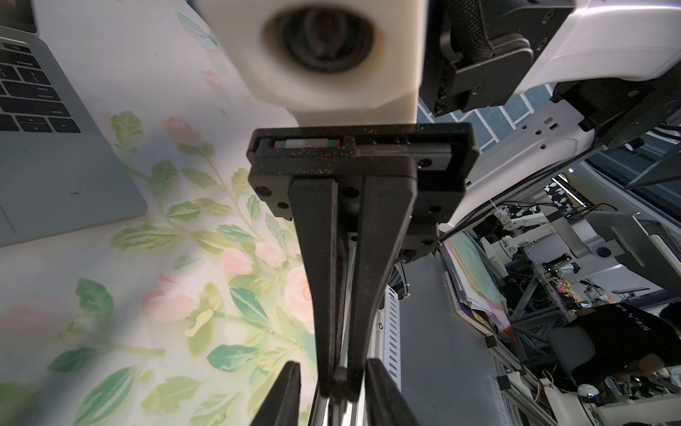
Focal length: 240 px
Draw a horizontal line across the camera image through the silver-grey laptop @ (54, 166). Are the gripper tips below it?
Yes.
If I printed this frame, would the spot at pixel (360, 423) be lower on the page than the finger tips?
Yes.
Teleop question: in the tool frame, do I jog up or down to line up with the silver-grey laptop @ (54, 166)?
The gripper should go up.
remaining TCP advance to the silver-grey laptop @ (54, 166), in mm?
Approximately 140 mm.
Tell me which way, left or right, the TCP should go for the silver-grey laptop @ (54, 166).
Left, that's it.
